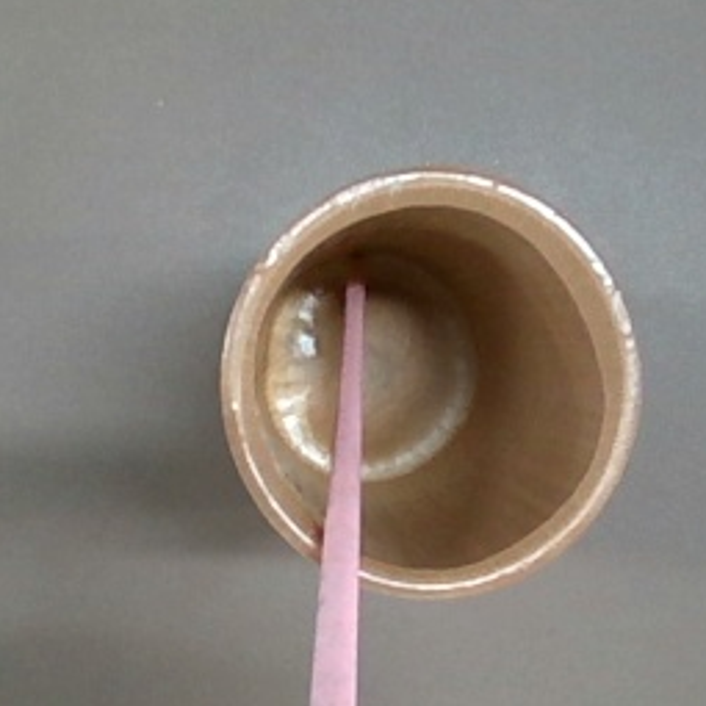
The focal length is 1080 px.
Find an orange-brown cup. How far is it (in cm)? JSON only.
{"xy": [505, 380], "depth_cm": 28.4}
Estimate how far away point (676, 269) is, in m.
0.333
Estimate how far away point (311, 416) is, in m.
0.306
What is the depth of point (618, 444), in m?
0.206
